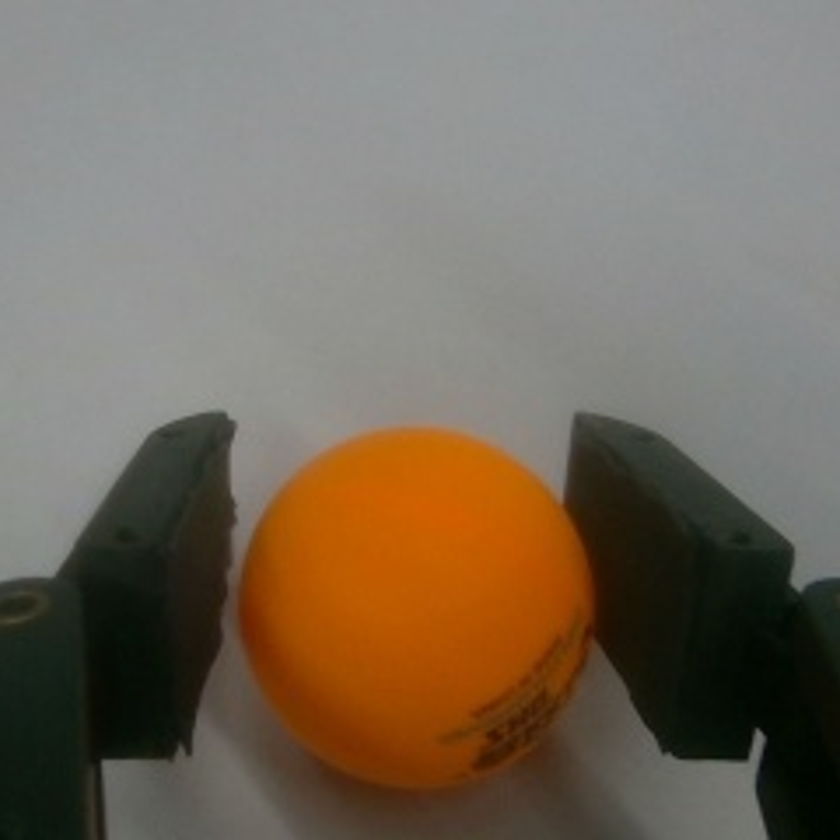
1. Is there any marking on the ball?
Yes, there is dark printed lettering on its lower right side.
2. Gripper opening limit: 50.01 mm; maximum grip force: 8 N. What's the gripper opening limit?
The gripper opening limit is 50.01 mm.
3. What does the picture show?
An orange ball sits between the two dark jaws of a gripper on a pale surface.
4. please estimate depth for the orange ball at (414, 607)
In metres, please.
approx. 0.073 m
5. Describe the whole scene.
Two dark gripper jaws reach in from the left and right, with an orange ball between them. The ball has some dark print on it and rests on a plain, pale grey surface. Nothing else is in view.
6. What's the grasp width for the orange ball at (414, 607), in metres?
approx. 0.035 m
